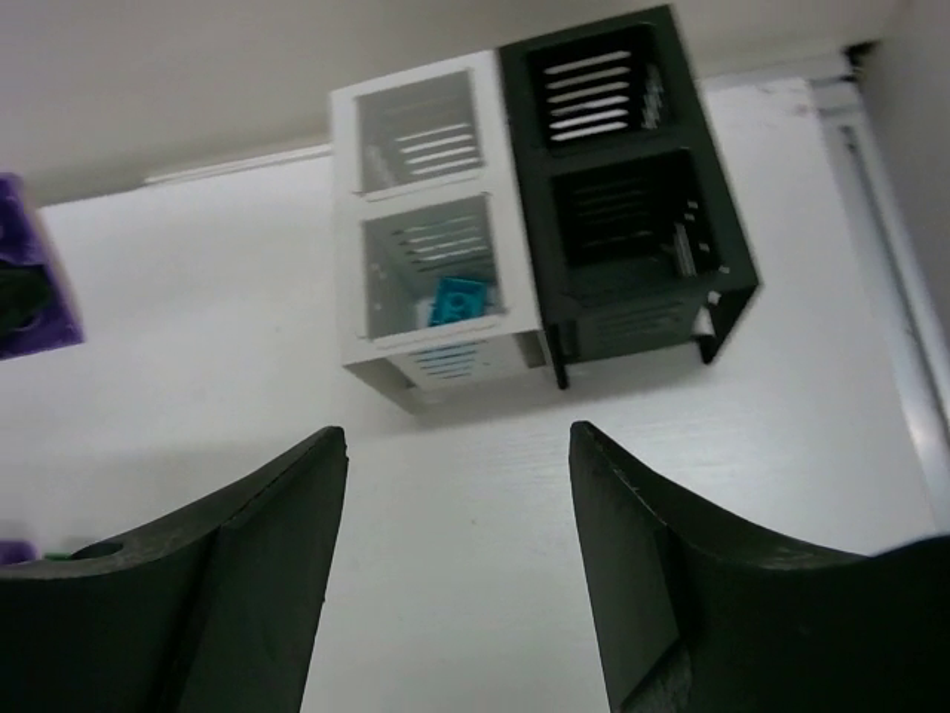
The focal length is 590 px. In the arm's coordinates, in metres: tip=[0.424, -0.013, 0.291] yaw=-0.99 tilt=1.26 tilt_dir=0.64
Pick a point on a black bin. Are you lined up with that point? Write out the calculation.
Black bin: at (631, 195)
Spot straight below the gripper: (543, 534)
Offset right in the image ~ 0.070 m
Offset up in the image ~ 0.180 m
Image right, in the arm's axes = (cos(yaw), sin(yaw)) = (cos(-0.99), sin(-0.99)) = (0.549, -0.836)
Image up, in the arm's axes = (-sin(yaw), cos(yaw)) = (0.836, 0.549)
Move = offset right * image right + offset up * image up = 0.070 * (0.549, -0.836) + 0.180 * (0.836, 0.549) = (0.189, 0.040) m
Target = tip + move = (0.424, -0.013) + (0.189, 0.040) = (0.613, 0.027) m
Length of the move = sqrt(0.189**2 + 0.040**2) = 0.193 m
Lined up (within 0.02 m)? 0.193 >= 0.02, so no
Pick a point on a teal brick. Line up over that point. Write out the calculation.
Teal brick: at (457, 302)
Spot straight below the gripper: (543, 534)
Offset right in the image ~ -0.048 m
Offset up in the image ~ 0.152 m
Image right, in the arm's axes = (cos(yaw), sin(yaw)) = (cos(-0.99), sin(-0.99)) = (0.549, -0.836)
Image up, in the arm's axes = (-sin(yaw), cos(yaw)) = (0.836, 0.549)
Move = offset right * image right + offset up * image up = -0.048 * (0.549, -0.836) + 0.152 * (0.836, 0.549) = (0.101, 0.124) m
Target = tip + move = (0.424, -0.013) + (0.101, 0.124) = (0.525, 0.111) m
Length of the move = sqrt(0.101**2 + 0.124**2) = 0.160 m
Already lined up (within 0.02 m)? 0.160 >= 0.02, so no
